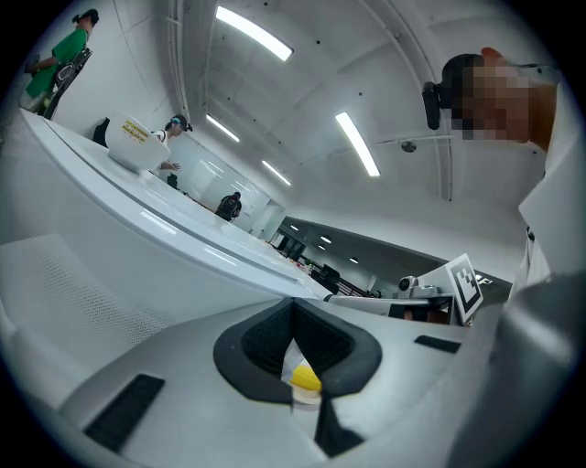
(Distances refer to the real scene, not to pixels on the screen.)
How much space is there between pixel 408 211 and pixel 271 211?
4.532m

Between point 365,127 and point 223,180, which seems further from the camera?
point 223,180

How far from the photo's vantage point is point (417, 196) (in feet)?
8.007

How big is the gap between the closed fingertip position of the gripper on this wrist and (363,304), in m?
0.061

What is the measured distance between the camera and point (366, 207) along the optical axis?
3.291 m

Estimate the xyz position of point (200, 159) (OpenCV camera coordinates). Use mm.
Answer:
(-3184, -2544, 4020)

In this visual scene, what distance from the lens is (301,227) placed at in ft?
17.621

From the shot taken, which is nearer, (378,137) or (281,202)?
(378,137)

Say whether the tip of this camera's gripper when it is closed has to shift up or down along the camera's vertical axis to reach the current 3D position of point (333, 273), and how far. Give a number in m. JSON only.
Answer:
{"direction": "down", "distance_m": 0.535}

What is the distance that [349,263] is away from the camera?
5574mm

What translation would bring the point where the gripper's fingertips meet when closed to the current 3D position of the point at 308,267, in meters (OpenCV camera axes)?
(0.303, 0.630, 2.472)

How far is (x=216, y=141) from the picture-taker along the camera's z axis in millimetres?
4139

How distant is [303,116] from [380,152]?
1.938 metres

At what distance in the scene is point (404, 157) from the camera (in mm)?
2095

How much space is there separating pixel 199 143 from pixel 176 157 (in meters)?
0.930

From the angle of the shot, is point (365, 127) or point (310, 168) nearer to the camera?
point (365, 127)

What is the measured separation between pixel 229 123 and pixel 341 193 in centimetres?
454.3

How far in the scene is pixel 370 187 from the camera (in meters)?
3.387

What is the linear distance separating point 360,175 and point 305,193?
7.518 feet

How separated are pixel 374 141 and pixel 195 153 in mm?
5381

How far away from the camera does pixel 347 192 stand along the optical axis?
388.1 cm

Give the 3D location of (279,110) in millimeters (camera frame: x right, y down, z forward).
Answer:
(-308, -3112, 2848)

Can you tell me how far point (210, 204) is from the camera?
4452mm

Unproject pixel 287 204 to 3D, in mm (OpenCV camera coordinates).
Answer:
(-202, -1163, 5754)

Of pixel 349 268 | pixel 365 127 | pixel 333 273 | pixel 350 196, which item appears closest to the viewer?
pixel 333 273

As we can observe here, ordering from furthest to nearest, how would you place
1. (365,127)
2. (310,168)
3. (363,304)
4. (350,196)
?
(310,168) > (350,196) > (365,127) > (363,304)

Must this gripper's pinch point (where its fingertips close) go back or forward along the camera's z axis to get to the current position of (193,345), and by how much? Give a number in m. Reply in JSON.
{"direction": "back", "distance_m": 0.066}
